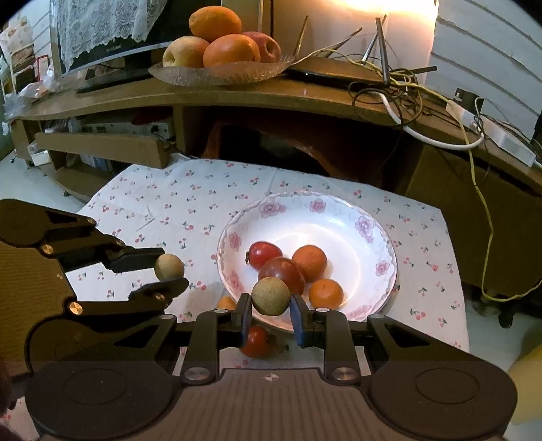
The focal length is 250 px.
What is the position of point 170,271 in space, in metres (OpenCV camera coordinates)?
(-0.076, 0.025, 0.174)

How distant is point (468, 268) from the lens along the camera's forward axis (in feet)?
1.273

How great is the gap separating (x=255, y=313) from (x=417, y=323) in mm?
165

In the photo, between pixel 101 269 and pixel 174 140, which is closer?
pixel 101 269

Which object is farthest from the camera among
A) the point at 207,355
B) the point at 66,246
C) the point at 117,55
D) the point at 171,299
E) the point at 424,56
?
the point at 117,55

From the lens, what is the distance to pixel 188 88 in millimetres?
323

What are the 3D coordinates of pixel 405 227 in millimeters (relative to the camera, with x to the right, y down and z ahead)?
(182, -15, 311)

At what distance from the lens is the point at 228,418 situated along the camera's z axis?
0.040m

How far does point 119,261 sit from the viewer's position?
0.468 feet

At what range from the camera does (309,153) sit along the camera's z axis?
1.281 feet

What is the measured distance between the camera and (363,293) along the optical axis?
0.230 meters

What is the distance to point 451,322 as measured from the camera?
0.212 m

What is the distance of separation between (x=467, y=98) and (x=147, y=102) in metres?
0.596

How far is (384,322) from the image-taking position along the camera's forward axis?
8.1cm

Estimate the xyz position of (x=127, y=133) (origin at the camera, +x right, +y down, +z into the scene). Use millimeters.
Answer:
(-297, -215, 418)

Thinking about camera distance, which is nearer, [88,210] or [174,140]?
[88,210]

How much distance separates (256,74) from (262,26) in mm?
257

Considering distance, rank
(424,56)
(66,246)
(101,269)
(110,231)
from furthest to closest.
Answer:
(424,56) → (110,231) → (101,269) → (66,246)

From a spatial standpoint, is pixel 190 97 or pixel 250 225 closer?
pixel 250 225

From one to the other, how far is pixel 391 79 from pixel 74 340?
0.548 metres

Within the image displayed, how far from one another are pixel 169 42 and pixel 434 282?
0.717 m

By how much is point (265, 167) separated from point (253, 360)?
297mm

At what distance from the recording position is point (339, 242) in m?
0.282
